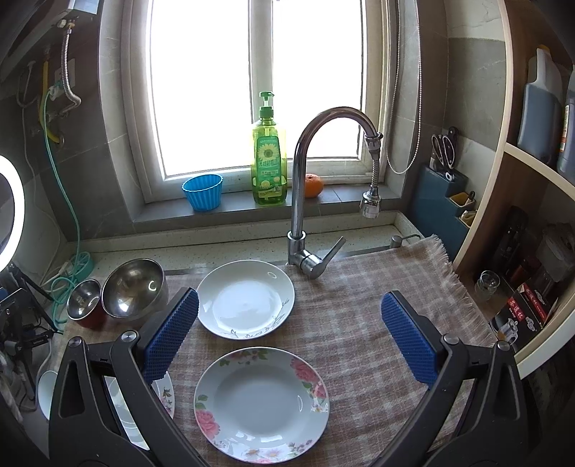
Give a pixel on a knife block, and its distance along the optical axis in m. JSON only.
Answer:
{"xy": [438, 201], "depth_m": 0.487}

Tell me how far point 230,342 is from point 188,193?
1.226 feet

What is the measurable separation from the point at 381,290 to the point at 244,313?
10.64 inches

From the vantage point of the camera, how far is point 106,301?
0.951ft

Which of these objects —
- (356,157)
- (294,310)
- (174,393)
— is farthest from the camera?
(356,157)

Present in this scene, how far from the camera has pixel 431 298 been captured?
1.239ft

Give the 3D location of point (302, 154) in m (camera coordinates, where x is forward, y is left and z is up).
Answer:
(0.342, -0.023, 0.117)

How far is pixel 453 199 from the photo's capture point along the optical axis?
1.478ft

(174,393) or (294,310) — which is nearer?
(174,393)

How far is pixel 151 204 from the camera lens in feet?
1.961

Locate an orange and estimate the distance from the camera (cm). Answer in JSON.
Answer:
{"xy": [313, 185], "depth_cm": 57.9}

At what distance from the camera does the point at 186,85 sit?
0.473 meters

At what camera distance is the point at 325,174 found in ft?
2.299

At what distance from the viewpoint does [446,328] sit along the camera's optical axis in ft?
1.034

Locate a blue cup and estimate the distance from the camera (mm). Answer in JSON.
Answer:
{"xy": [202, 191], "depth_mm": 511}

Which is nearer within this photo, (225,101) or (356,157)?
(225,101)

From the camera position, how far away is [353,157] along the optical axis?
2.350 ft

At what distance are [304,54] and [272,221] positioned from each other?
49.9 centimetres

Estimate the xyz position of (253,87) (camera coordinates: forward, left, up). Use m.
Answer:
(0.499, 0.092, 0.370)

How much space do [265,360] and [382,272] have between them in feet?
1.009

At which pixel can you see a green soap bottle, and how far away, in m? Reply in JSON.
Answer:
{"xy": [268, 158], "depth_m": 0.503}
